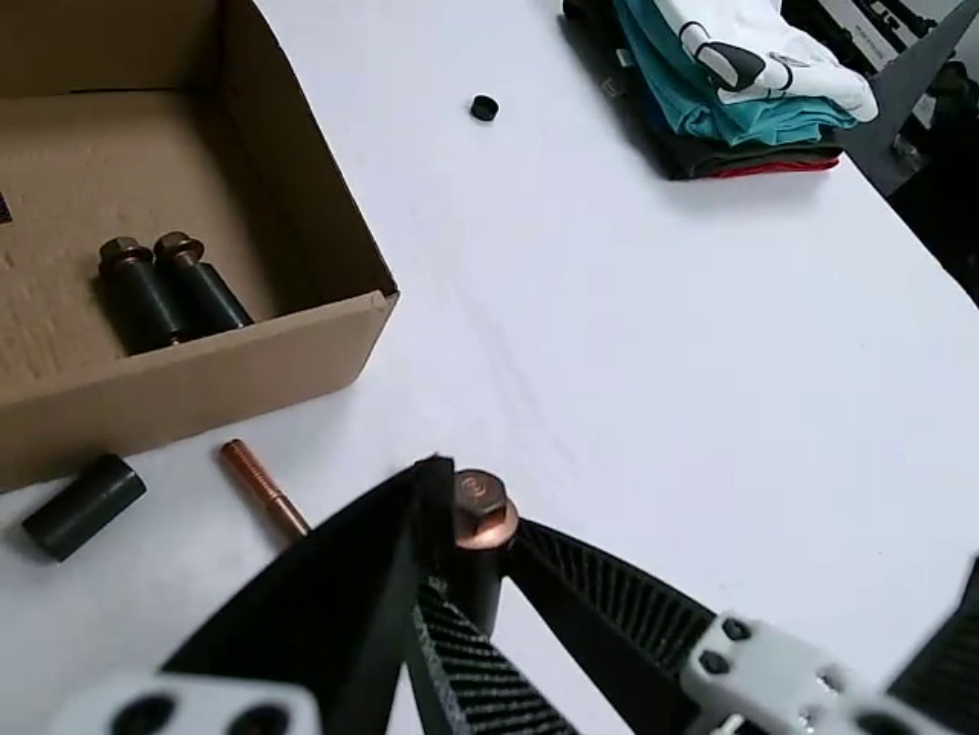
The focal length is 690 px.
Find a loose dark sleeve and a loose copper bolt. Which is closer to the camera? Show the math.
Loose dark sleeve: at (84, 507), depth ≈ 22.6 cm
Loose copper bolt: at (263, 487), depth ≈ 25.5 cm
Compare the depths: 22.6 < 25.5
Closer: loose dark sleeve
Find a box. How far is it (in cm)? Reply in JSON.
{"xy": [216, 385], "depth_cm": 23.6}
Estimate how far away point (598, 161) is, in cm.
43.0
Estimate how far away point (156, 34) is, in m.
0.310
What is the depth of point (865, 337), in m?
0.428
